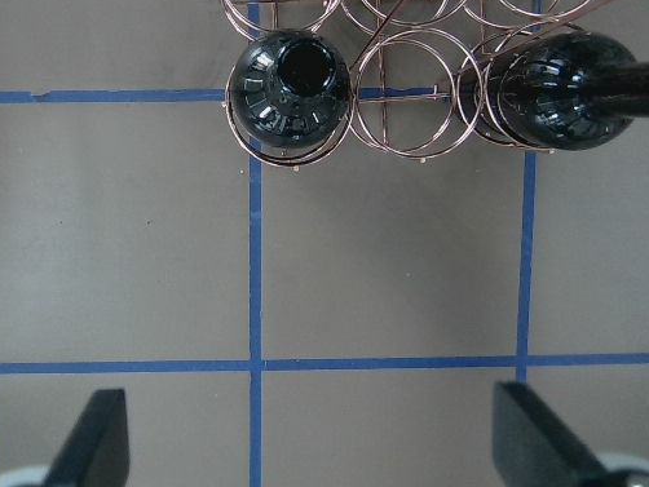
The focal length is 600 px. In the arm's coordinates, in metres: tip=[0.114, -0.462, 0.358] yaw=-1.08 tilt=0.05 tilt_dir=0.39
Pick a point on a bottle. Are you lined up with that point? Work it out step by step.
Bottle: pixel (570, 89)
Where the gripper would land: (274, 225)
Gap right in the image ~ 0.166 m
Gap up in the image ~ 0.097 m
Image right, in the arm's axes = (cos(yaw), sin(yaw)) = (cos(-1.08), sin(-1.08)) = (0.471, -0.882)
Image up, in the arm's axes = (-sin(yaw), cos(yaw)) = (0.882, 0.471)
Move = gap right * image right + gap up * image up = 0.166 * (0.471, -0.882) + 0.097 * (0.882, 0.471) = (0.164, -0.101) m
New position = tip + move = (0.114, -0.462) + (0.164, -0.101) = (0.278, -0.563) m
Length of the move = sqrt(0.164**2 + (-0.101)**2) = 0.193 m
Lined up (within 0.02 m)? 0.193 >= 0.02, so no
